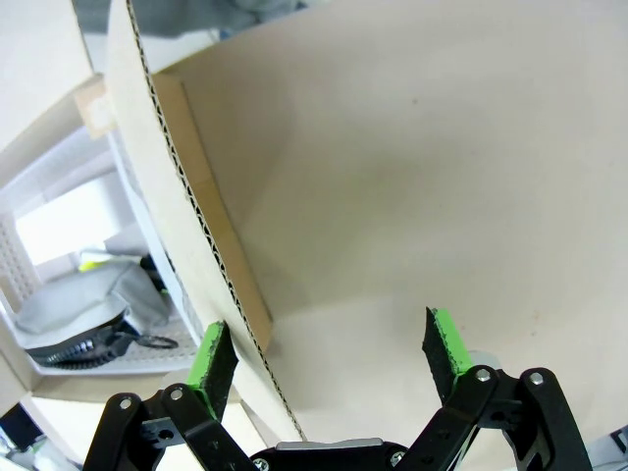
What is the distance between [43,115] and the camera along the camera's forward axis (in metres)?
0.18

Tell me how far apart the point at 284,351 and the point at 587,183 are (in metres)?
0.34

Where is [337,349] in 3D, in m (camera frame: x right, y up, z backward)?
(0.023, -0.108, -0.350)

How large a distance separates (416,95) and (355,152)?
0.07 metres

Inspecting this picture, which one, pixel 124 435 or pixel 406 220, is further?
pixel 406 220

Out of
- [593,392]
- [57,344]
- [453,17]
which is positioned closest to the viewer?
[453,17]

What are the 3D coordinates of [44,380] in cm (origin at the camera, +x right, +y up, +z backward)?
(-37.2, -18.9, -36.3)

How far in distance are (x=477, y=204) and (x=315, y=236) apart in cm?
14.2

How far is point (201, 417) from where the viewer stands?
0.281ft

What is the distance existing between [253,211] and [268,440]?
0.20 metres

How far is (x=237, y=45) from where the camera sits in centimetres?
25.8

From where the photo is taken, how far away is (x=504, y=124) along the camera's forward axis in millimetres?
248

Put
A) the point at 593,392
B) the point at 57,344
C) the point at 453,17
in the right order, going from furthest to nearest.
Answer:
1. the point at 593,392
2. the point at 57,344
3. the point at 453,17

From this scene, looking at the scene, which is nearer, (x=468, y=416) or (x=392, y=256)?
(x=468, y=416)

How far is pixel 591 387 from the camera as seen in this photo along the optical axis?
1.063ft

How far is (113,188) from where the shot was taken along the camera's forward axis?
1.013 feet

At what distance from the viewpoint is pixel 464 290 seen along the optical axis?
0.30 metres

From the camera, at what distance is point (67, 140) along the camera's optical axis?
0.29 meters

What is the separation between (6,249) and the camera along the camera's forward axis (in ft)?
1.17

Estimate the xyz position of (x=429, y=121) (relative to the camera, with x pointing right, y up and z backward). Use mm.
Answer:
(90, 95, -259)

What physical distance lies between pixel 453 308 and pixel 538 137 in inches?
6.77

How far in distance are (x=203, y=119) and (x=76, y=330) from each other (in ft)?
0.74

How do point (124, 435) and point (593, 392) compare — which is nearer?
point (124, 435)
